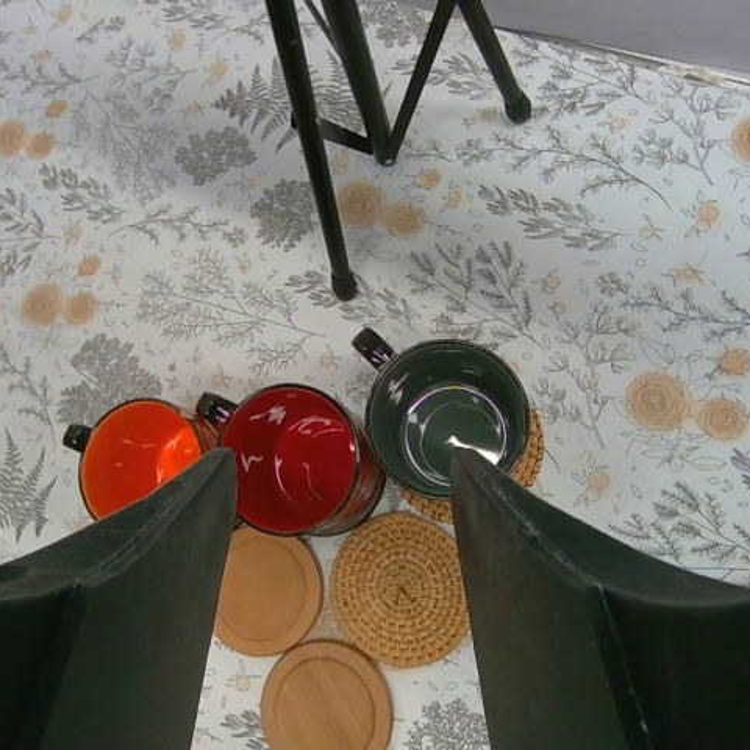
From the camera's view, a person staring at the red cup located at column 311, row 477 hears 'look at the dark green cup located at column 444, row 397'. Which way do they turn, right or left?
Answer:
right
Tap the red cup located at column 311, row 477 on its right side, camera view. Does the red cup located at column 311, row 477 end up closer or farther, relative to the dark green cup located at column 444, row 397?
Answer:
farther
